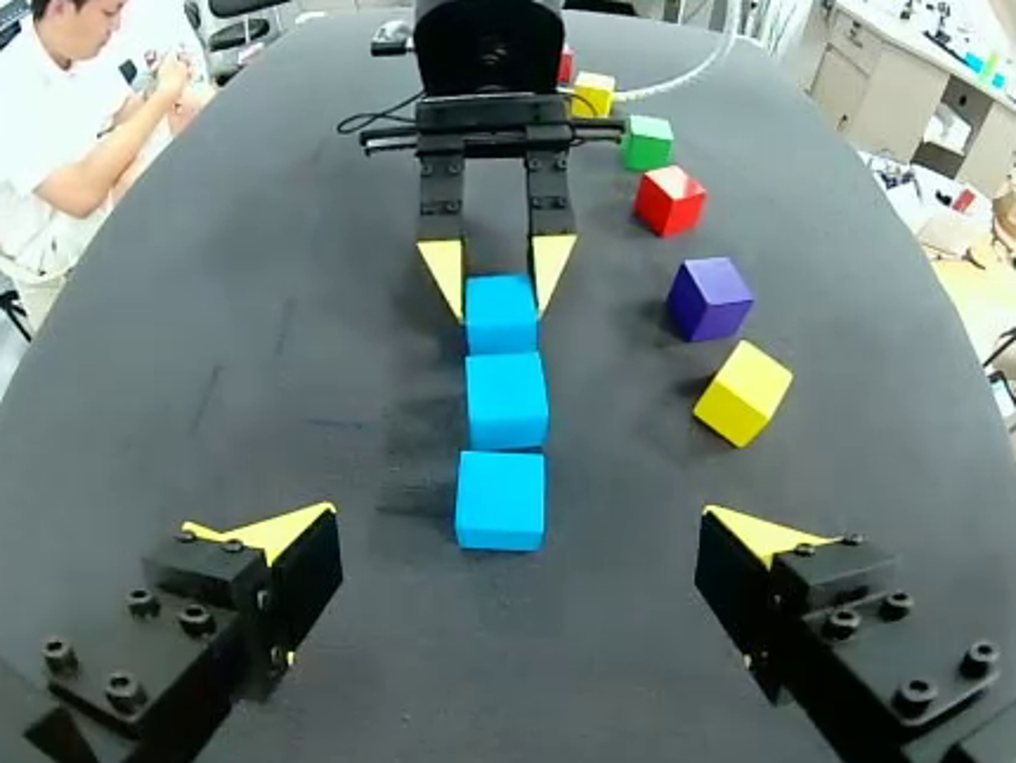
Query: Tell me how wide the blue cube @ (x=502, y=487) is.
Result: 0.030 meters
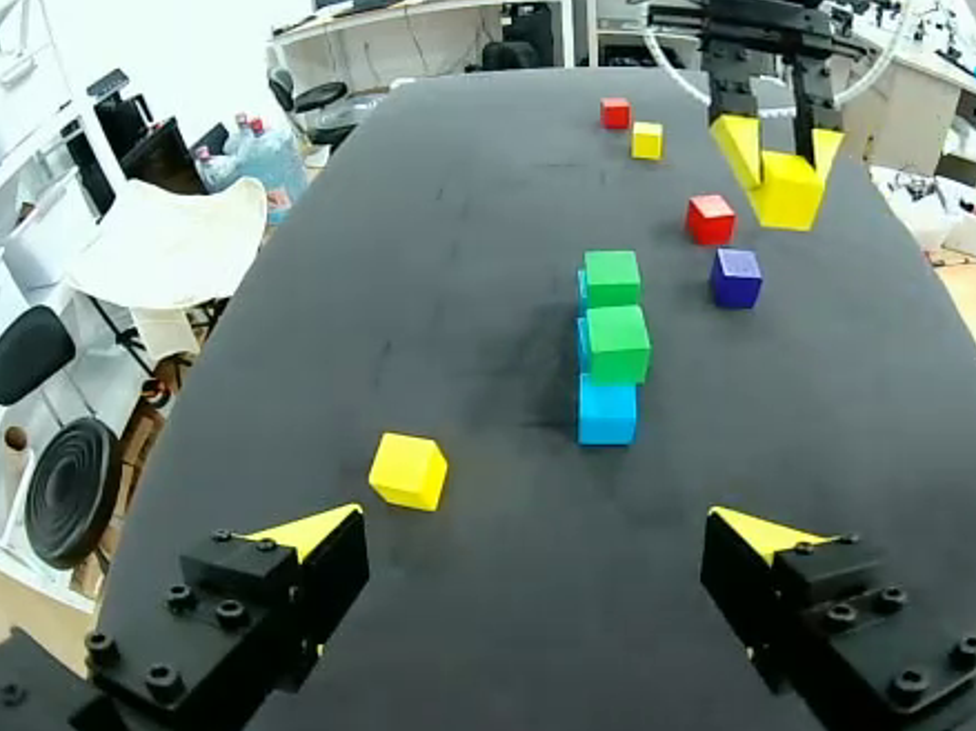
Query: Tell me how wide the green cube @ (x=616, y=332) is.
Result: 0.031 meters
